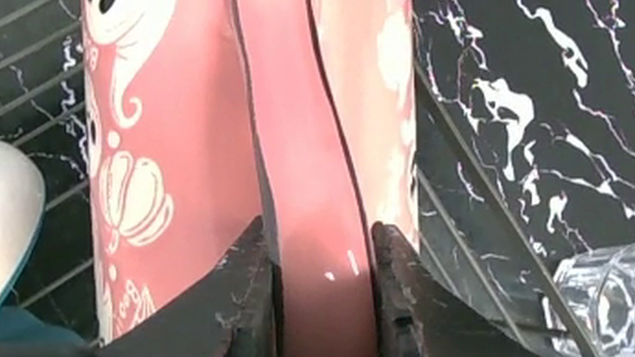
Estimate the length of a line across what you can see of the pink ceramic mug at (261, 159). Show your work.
Actual span ≈ 7.6 cm
Endpoints: (88, 165), (413, 154)
Apparent span = √((413 − 88)² + (165 − 154)²) = 325 px
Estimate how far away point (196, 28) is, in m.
0.144
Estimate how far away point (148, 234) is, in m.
0.156
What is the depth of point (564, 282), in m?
0.391
